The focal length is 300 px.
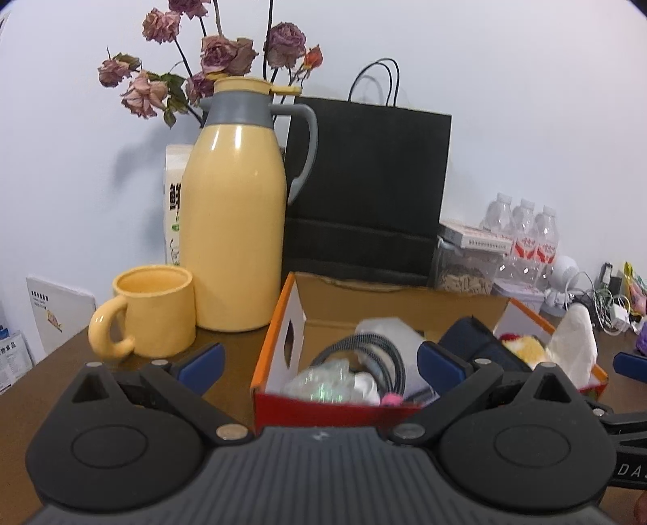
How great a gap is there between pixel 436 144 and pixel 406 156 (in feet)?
0.174

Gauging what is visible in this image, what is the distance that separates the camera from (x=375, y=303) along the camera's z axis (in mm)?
395

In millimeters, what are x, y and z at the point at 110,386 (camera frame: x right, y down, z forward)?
(-62, 34, 68)

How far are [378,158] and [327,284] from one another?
213mm

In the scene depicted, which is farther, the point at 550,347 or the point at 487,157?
the point at 487,157

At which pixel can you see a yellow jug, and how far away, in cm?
(234, 225), 32.9 cm

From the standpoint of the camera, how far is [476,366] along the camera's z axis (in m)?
0.097

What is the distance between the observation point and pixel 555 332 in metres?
0.269

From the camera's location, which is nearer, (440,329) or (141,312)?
(141,312)

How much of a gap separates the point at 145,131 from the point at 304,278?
1.731 ft

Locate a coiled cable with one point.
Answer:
(379, 355)

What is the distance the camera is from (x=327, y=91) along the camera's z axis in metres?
0.506

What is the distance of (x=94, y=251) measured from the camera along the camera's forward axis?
64.6 cm

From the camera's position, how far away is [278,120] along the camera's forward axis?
521mm

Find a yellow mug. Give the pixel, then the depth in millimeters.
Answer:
(153, 311), 270 millimeters

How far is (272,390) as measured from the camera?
19.7cm

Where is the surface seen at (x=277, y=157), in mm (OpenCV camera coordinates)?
(-55, -139, 352)

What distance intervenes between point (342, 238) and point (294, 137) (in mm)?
179

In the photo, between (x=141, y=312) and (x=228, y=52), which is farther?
(x=228, y=52)

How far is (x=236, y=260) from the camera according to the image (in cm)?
34.0
